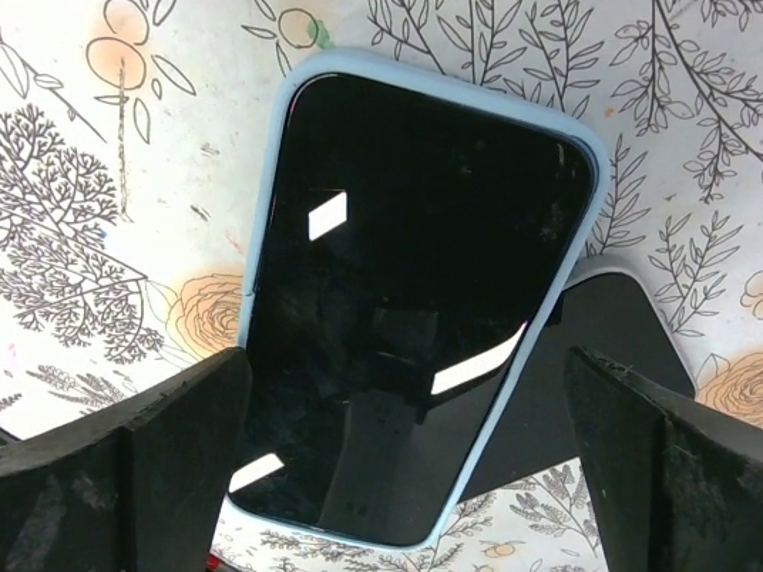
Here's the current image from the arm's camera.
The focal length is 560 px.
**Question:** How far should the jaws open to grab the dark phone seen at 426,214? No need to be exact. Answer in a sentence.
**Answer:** For the dark phone seen at 426,214, the width is 0.07m.

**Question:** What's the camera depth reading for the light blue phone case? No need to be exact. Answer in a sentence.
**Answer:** The camera is separated from the light blue phone case by 0.11m.

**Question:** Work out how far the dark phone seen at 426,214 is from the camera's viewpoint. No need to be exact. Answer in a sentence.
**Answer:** In this image, the depth of the dark phone seen at 426,214 is roughly 0.13m.

